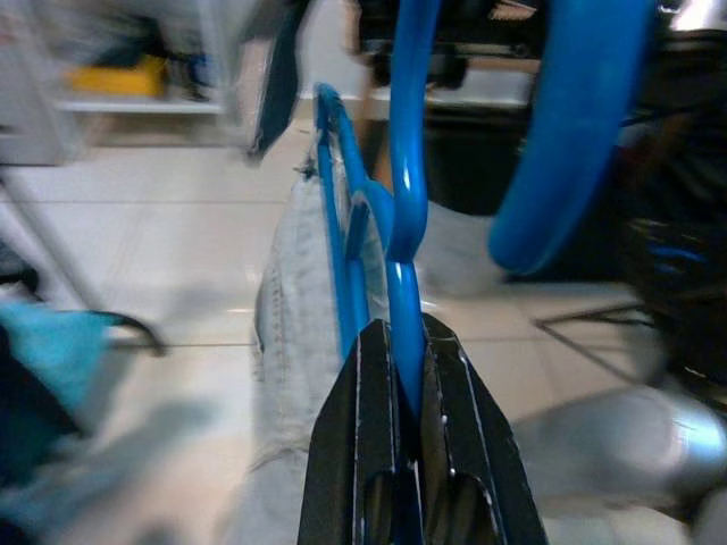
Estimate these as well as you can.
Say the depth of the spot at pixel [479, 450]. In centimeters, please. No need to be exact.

About 7 cm.

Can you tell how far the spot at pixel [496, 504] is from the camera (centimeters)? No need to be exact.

6 cm from the camera.

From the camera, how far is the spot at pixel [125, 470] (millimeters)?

900 mm, roughly.

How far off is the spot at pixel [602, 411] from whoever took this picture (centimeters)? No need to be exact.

Close to 37 cm.

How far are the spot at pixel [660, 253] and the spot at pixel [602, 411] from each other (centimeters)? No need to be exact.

They're about 65 cm apart.

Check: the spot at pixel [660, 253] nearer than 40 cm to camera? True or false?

False.

